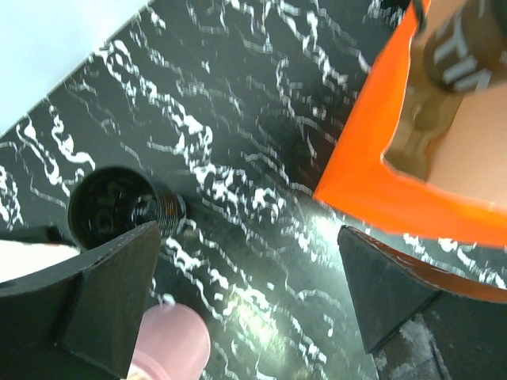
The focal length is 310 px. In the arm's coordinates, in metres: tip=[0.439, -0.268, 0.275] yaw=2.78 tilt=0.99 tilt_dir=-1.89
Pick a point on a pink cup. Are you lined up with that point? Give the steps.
Pink cup: at (173, 346)
Going straight down, the gripper lands at: (263, 231)
Offset right in the image ≈ -0.087 m
Offset up in the image ≈ -0.116 m
Image right, in the arm's axes = (cos(yaw), sin(yaw)) = (cos(2.78), sin(2.78)) = (-0.935, 0.354)
Image up, in the arm's axes = (-sin(yaw), cos(yaw)) = (-0.354, -0.935)
Move = offset right × image right + offset up × image up = -0.087 × (-0.935, 0.354) + (-0.116) × (-0.354, -0.935) = (0.122, 0.078) m
Goal = tip + move = (0.439, -0.268) + (0.122, 0.078) = (0.561, -0.190) m
Distance to move = √(0.122² + 0.078²) = 0.145 m
Lined up (within 0.02 m)? 0.145 ≥ 0.02, so no
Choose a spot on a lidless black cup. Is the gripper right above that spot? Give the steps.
Lidless black cup: at (115, 199)
Going straight down, the gripper lands at: (263, 231)
Offset right in the image ≈ -0.162 m
Offset up in the image ≈ 0.032 m
Image right, in the arm's axes = (cos(yaw), sin(yaw)) = (cos(2.78), sin(2.78)) = (-0.935, 0.354)
Image up, in the arm's axes = (-sin(yaw), cos(yaw)) = (-0.354, -0.935)
Move = offset right × image right + offset up × image up = -0.162 × (-0.935, 0.354) + 0.032 × (-0.354, -0.935) = (0.140, -0.087) m
Goal = tip + move = (0.439, -0.268) + (0.140, -0.087) = (0.579, -0.355) m
Distance to move = √(0.140² + (-0.087)²) = 0.165 m
Lined up (within 0.02 m)? 0.165 ≥ 0.02, so no
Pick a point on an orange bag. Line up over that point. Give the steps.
Orange bag: at (420, 198)
Going straight down, the gripper lands at: (263, 231)
Offset right in the image ≈ 0.090 m
Offset up in the image ≈ 0.020 m
Image right, in the arm's axes = (cos(yaw), sin(yaw)) = (cos(2.78), sin(2.78)) = (-0.935, 0.354)
Image up, in the arm's axes = (-sin(yaw), cos(yaw)) = (-0.354, -0.935)
Move = offset right × image right + offset up × image up = 0.090 × (-0.935, 0.354) + 0.020 × (-0.354, -0.935) = (-0.091, 0.013) m
Goal = tip + move = (0.439, -0.268) + (-0.091, 0.013) = (0.348, -0.255) m
Distance to move = √((-0.091)² + 0.013²) = 0.092 m
Lined up before moving (within 0.02 m)? 0.092 ≥ 0.02, so no
